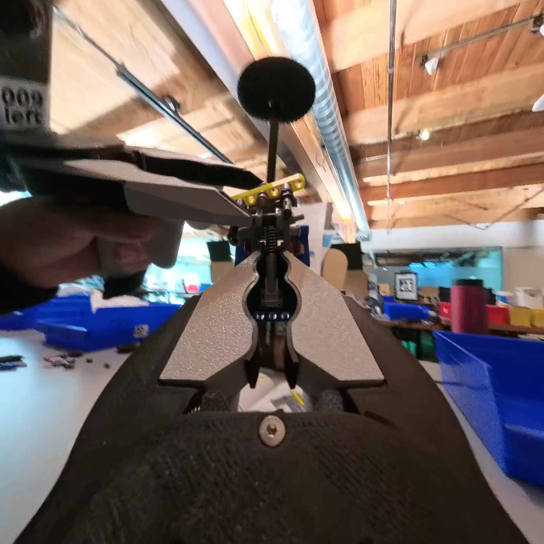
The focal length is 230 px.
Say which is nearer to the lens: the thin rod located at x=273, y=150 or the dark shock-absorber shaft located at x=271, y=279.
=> The dark shock-absorber shaft
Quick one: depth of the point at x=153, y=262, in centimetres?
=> About 15.3 centimetres
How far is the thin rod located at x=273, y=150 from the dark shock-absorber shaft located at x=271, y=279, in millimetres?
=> About 1208 millimetres
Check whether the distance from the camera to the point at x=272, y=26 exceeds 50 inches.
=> Yep
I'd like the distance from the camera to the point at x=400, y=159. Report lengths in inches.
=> About 161.7 inches
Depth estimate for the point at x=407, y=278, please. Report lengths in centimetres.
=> About 252.7 centimetres
